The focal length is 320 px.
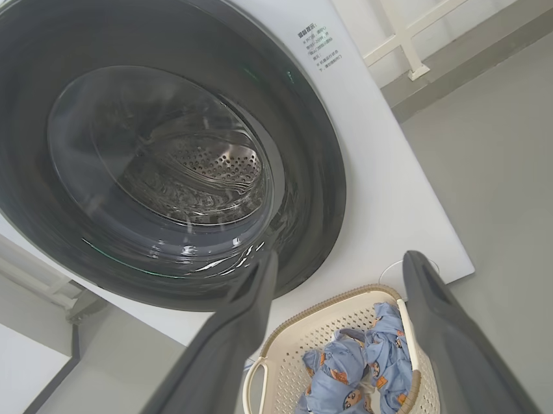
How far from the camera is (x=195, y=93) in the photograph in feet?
1.320

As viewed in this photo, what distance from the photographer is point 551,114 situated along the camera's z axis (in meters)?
0.655

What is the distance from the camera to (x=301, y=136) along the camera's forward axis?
35.7 cm

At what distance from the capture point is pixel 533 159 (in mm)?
606

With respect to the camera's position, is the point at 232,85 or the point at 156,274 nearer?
the point at 232,85

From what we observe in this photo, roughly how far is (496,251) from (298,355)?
1.372 feet

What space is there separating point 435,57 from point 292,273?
42.62 inches

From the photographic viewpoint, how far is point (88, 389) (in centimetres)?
126.8

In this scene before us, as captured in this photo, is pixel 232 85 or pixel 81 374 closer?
pixel 232 85

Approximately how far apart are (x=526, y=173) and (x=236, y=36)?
643mm

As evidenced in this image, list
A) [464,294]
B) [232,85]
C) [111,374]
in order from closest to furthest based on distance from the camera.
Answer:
[232,85] → [464,294] → [111,374]

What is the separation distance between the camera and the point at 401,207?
44.8 centimetres

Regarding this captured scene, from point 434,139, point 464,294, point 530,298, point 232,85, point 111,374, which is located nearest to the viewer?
point 232,85

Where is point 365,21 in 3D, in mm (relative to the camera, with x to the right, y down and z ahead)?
(302, -641, 1053)

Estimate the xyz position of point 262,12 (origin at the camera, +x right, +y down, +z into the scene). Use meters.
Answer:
(-0.015, -0.199, 0.329)

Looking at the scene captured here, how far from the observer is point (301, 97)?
0.325 m

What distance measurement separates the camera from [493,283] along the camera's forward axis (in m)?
0.496

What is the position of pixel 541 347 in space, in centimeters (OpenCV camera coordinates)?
(37.1, 20.1, 38.8)

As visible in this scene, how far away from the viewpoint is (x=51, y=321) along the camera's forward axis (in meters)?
1.688

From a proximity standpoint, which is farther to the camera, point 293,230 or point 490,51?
point 490,51

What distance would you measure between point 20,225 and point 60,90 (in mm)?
214

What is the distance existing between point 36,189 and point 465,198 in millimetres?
767

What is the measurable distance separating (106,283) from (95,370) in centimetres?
104.6
